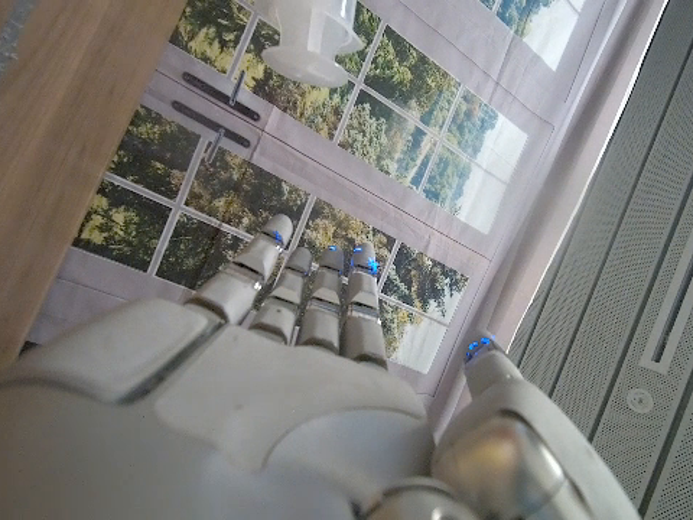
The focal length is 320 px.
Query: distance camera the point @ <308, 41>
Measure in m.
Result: 0.180
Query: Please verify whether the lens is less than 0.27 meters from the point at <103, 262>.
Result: no
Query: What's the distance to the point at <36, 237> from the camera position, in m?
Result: 0.439
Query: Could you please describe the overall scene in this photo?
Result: A pale robotic hand with blue marks on some of its fingertips reaches out over a surface printed with a picture of paned windows or doors and greenery. A translucent white object is near the top, with a wood-look surface on the left. Gray perforated panels are on the right.
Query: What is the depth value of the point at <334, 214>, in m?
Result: 0.637
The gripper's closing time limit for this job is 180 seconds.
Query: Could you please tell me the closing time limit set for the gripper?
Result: The gripper's closing time limit is 180 seconds.
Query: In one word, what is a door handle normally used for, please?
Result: Opening
